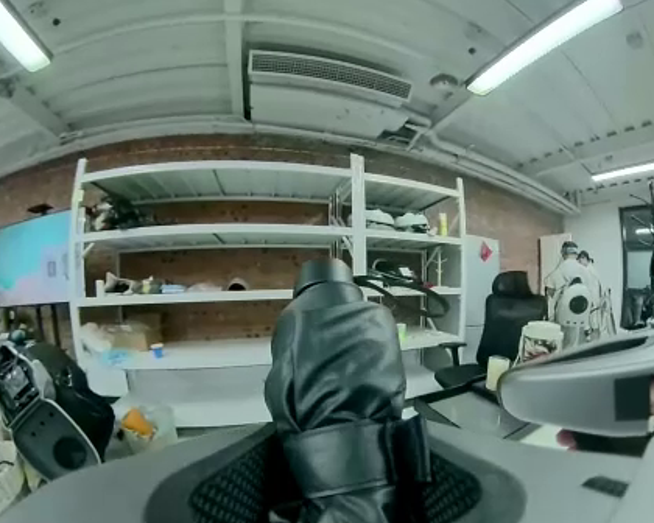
point (466, 284) depth estimate	6 feet
point (221, 366) depth estimate	4 feet
point (192, 171) depth estimate	5 feet
point (309, 196) depth estimate	7 feet
point (254, 405) depth estimate	5 feet
point (327, 95) depth estimate	6 feet
